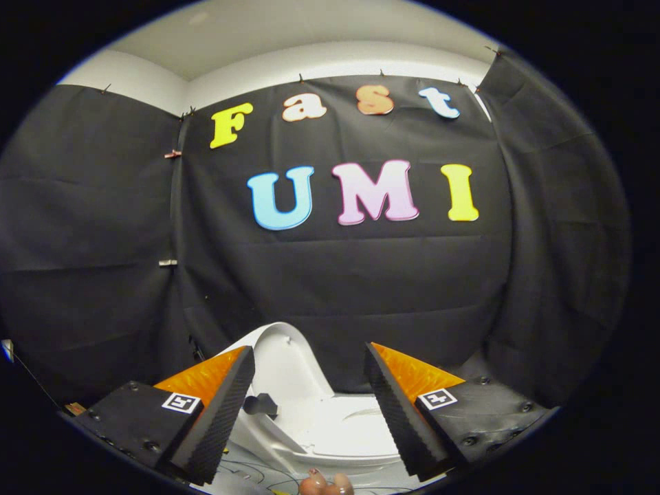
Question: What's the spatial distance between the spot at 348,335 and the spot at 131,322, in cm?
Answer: 109 centimeters.

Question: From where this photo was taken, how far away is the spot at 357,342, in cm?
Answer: 99 centimeters.

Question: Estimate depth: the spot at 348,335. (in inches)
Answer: 39 inches.

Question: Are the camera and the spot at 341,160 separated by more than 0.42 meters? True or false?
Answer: True.

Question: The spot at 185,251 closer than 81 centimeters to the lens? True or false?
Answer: False.

